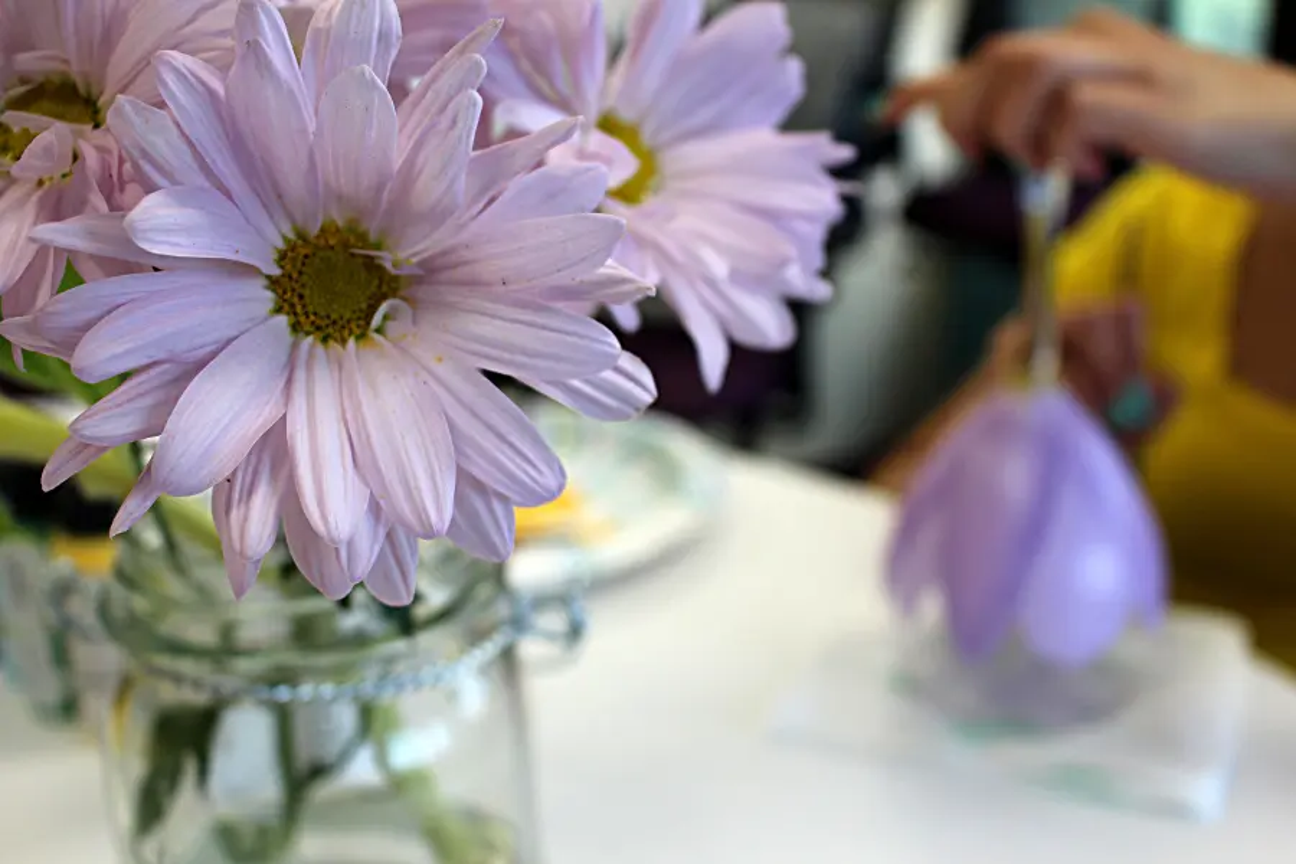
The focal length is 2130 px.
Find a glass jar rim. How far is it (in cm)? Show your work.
Pixel: (317, 676)
Endpoints: (101, 627), (516, 632)
Span in the image = √((516 - 101)² + (632 - 627)²) = 415 px
Real span ≈ 8.8 cm
Depth = focal length × real span / span in the image = 2130 × 8.8 / 415 = 45.2 cm
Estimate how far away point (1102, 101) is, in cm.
56.6
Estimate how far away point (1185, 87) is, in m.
0.586
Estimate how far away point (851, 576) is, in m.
0.650
